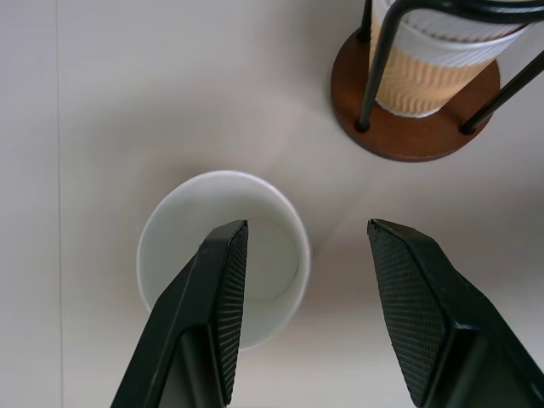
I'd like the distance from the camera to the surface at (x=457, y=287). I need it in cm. I'd estimate 6.4 cm.
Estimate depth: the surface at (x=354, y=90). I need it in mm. I'd estimate 213 mm.
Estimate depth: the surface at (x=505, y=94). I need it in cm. Depth: 15.9 cm.
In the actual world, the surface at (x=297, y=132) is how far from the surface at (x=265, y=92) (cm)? Roughly 3.6 cm.
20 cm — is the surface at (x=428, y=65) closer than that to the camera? Yes.
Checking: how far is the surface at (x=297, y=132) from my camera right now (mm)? Around 220 mm.
